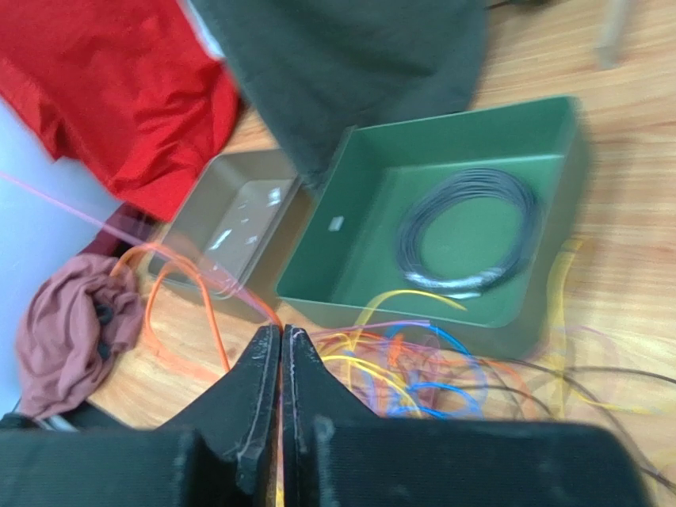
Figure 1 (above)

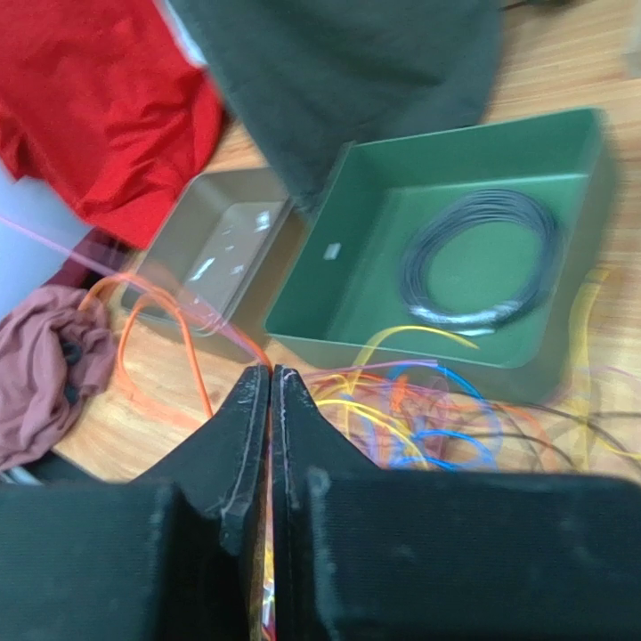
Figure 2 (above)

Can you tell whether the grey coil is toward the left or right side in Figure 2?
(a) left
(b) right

b

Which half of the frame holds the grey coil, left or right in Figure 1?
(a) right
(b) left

a

